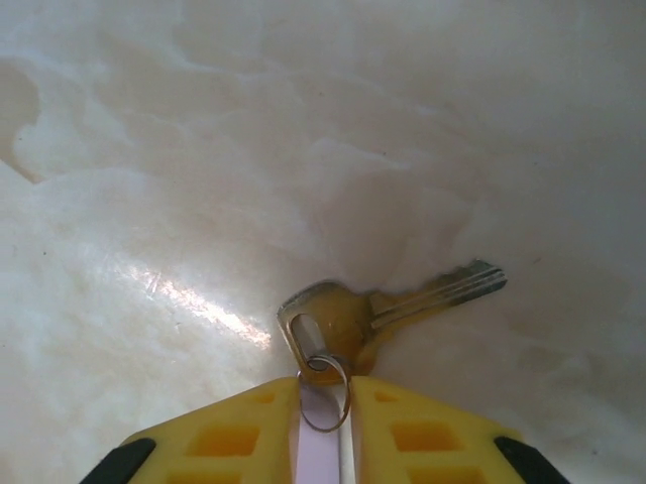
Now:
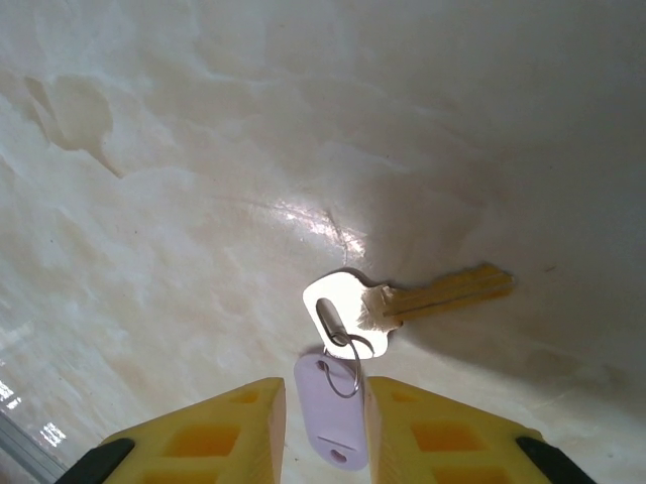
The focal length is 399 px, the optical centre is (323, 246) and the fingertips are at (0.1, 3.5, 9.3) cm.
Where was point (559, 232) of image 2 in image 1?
[544, 224]
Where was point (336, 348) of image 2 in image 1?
[313, 375]
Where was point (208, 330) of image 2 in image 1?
[133, 379]
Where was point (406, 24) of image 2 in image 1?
[411, 29]
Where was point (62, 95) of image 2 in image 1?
out of view
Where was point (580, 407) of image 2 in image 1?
[568, 403]
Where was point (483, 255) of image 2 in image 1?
[475, 251]
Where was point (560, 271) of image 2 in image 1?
[546, 262]
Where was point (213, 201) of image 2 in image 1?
[169, 207]
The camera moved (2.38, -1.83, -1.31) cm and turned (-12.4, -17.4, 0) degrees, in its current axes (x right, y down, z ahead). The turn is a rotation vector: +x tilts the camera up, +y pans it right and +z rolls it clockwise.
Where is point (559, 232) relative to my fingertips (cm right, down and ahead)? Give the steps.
Match in image 1: (544, 224)
Lens distortion: small
Without the rotation = (544, 224) rotated by (12.4, 17.4, 0) degrees = (758, 115)
Disparity in x = 758 − 559 = 199 px
Pixels from centre = 758 − 323 = 435 px
Depth = (focal length × move right − pixels from centre × move ahead) / disparity = (399 × 2.38 − 435 × (-1.31)) / 199 = (949.62 − (-569.85)) / 199 = 1519.47 / 199 = 7.6 cm
Right of the camera = (x − centre x) × depth / focal length = (559 − 323) × 7.6 / 399 = 4.5 cm
Down from the camera = (y − centre y) × depth / focal length = (232 − 246) × 7.6 / 399 = -0.3 cm
From the fingertips = (right, down, depth) − fingertips = (4.5, -0.3, 7.6) − (0.1, 3.5, 9.3) = (4.4, -3.8, -1.7) cm
Is that point where the fingertips would close? no
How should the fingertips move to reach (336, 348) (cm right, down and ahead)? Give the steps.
Match in image 1: (313, 375)
Lens distortion: small
Without the rotation = (313, 375) rotated by (12.4, 17.4, 0) degrees = (435, 287)
Disparity in x = 435 − 336 = 99 px
Pixels from centre = 435 − 323 = 112 px
Depth = (focal length × move right − pixels from centre × move ahead) / disparity = (399 × 2.38 − 112 × (-1.31)) / 99 = (949.62 − (-146.72)) / 99 = 1096.34 / 99 = 11.1 cm
Right of the camera = (x − centre x) × depth / focal length = (336 − 323) × 11.1 / 399 = 0.4 cm
Down from the camera = (y − centre y) × depth / focal length = (348 − 246) × 11.1 / 399 = 2.8 cm
From the fingertips = (right, down, depth) − fingertips = (0.4, 2.8, 11.1) − (0.1, 3.5, 9.3) = (0.3, -0.7, 1.8) cm
Is that point where the fingertips would close? no
